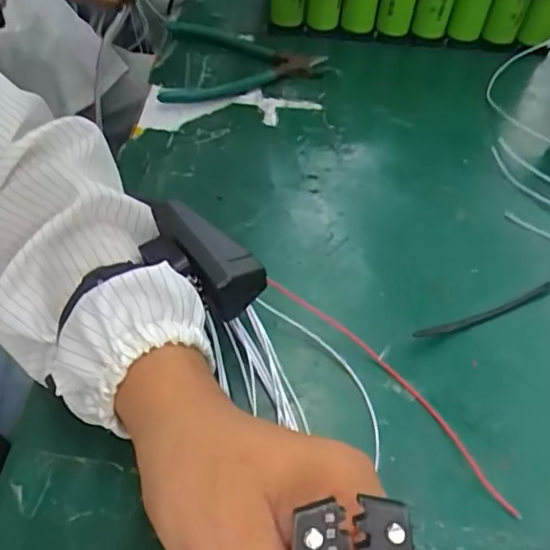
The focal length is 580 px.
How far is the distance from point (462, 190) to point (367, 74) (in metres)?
0.140

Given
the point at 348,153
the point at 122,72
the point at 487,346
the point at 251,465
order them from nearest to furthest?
the point at 251,465 < the point at 487,346 < the point at 348,153 < the point at 122,72

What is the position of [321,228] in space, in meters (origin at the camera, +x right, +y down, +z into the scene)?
(0.033, -0.033, 0.407)

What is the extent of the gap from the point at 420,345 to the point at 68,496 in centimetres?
21.2

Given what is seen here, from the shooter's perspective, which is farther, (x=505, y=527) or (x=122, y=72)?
(x=122, y=72)

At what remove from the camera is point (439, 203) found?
426mm

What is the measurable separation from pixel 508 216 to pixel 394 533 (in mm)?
327

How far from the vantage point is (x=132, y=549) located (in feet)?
0.904

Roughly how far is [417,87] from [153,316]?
1.169 ft

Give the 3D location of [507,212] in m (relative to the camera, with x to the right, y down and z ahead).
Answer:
(0.175, -0.047, 0.435)

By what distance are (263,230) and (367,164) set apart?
0.345 ft

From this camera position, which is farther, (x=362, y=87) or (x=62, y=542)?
(x=362, y=87)

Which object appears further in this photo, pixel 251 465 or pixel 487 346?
pixel 487 346

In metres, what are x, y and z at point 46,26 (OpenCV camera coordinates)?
(-0.281, -0.305, 0.711)

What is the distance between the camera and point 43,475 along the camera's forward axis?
29.3 cm

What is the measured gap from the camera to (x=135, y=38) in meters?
0.860

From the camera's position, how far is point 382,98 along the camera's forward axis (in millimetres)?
485

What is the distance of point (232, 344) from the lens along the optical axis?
336mm

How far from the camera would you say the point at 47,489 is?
0.290 m

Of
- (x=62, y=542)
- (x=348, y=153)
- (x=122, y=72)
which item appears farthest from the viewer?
(x=122, y=72)

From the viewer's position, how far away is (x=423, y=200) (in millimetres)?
427

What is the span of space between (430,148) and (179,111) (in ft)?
0.686

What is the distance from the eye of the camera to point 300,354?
1.151 feet
